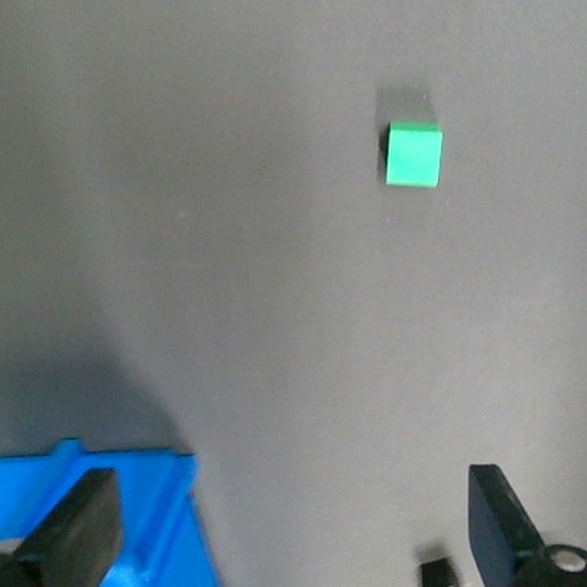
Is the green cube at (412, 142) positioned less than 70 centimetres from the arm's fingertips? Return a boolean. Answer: True
